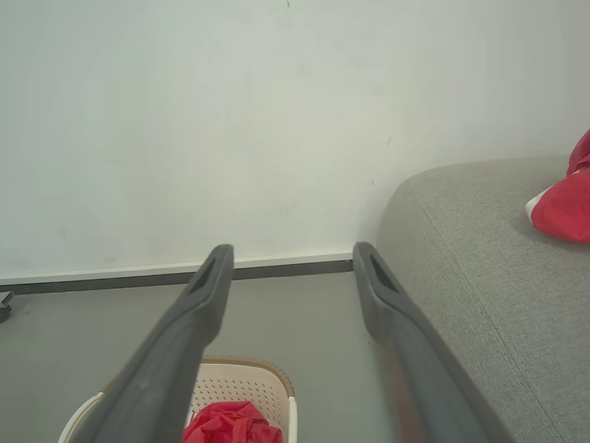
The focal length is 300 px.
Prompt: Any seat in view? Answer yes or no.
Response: Yes

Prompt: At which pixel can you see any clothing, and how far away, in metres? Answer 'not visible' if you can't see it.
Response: [230, 424], 0.451 meters

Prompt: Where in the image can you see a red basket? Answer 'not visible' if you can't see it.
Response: not visible

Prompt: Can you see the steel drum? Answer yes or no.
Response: No

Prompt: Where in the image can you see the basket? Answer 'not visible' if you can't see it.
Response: [244, 381]

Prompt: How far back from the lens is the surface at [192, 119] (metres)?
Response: The surface at [192, 119] sits about 0.626 meters away.

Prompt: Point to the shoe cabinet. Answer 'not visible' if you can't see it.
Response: not visible

